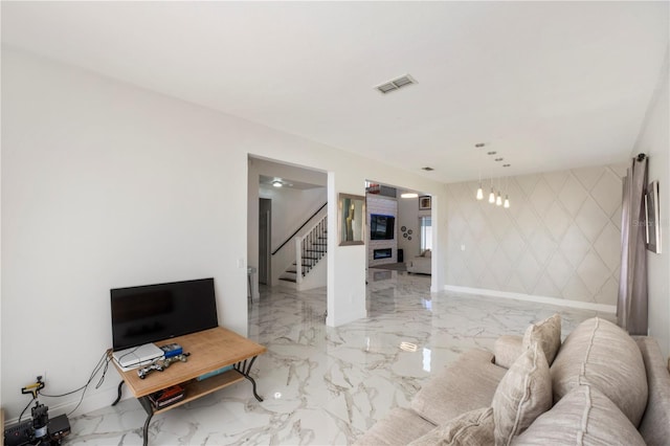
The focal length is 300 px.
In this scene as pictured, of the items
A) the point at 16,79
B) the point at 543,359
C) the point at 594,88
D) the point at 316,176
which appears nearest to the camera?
the point at 543,359

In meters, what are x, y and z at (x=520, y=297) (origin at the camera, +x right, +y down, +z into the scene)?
(4.02, 1.62, 6.39)

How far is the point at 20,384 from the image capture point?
2.08 metres

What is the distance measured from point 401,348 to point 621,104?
3479mm

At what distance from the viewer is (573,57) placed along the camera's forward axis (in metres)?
2.14

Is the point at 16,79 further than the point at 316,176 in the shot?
No

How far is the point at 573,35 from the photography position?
1.90 meters

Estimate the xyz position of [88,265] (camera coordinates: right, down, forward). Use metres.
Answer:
(-1.97, 0.34, 2.36)

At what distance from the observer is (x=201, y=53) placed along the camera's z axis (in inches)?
83.7

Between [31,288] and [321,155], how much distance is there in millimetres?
3234

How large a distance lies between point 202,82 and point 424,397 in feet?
9.43

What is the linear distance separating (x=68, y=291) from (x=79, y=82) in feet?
5.41

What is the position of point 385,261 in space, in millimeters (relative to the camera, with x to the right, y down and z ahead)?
(2233, 1681, 12992)

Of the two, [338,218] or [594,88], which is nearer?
[594,88]

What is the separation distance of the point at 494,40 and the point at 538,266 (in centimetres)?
574

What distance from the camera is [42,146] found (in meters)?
2.19

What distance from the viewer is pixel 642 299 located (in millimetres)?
3182

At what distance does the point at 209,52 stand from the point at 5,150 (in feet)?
5.15

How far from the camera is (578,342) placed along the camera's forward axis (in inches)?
63.3

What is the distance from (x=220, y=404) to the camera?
98.8 inches

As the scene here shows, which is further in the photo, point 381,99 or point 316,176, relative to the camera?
point 316,176

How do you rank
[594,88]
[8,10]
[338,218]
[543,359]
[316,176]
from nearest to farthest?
1. [543,359]
2. [8,10]
3. [594,88]
4. [338,218]
5. [316,176]

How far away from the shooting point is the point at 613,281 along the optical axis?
17.7 feet
